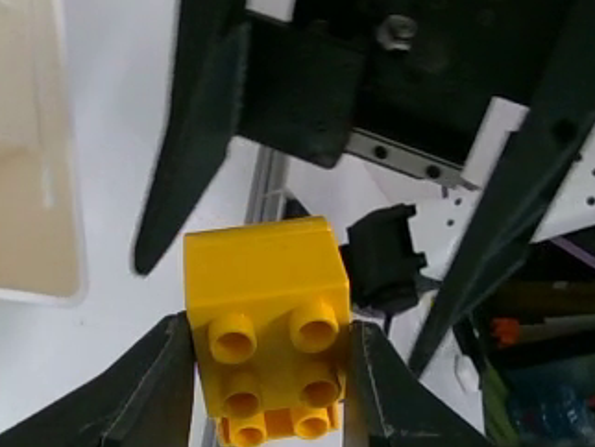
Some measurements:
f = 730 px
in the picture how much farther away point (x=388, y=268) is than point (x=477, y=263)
42.7 centimeters
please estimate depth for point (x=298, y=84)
24.9 centimeters
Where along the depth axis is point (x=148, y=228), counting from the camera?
21.4 centimeters
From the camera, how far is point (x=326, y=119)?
25.4 centimeters
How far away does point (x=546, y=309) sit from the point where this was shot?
454.4 centimeters
